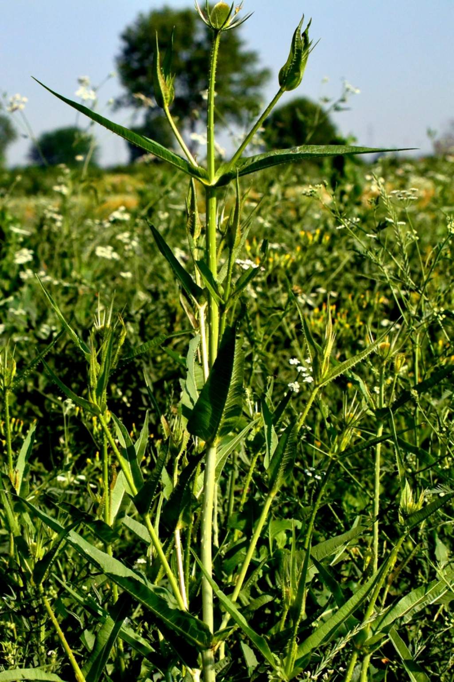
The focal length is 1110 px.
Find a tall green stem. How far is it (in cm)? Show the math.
Location: (378, 472)
Edges: (374, 572), (382, 361)
Span in pixels = √((382 − 374)² + (572 − 361)²) = 211 px
True span ≈ 27.1 cm
Depth = focal length × true span ÷ span in pixels = 1110 × 27.1 ÷ 211 = 142.6 cm
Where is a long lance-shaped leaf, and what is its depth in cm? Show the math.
Location: (289, 158)
Edges: (218, 170), (408, 150)
Span in pixels = √((408 − 218)² + (170 − 150)²) = 191 px
True span ≈ 21.2 cm
Depth = focal length × true span ÷ span in pixels = 1110 × 21.2 ÷ 191 = 123.2 cm
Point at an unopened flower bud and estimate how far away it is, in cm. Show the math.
Location: (163, 76)
Edges: (156, 33), (163, 108)
Span in pixels = √((163 − 156)² + (108 − 33)²) = 75 px
True span ≈ 8.5 cm
Depth = focal length × true span ÷ span in pixels = 1110 × 8.5 ÷ 75 = 125.8 cm
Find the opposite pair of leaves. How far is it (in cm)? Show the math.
Location: (225, 168)
Edges: (34, 78), (404, 149)
Span in pixels = √((404 − 34)² + (149 − 78)²) = 377 px
True span ≈ 41.9 cm
Depth = focal length × true span ÷ span in pixels = 1110 × 41.9 ÷ 377 = 123.4 cm
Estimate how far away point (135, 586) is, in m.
1.217
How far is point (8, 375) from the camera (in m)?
1.399
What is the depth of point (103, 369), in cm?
123.0
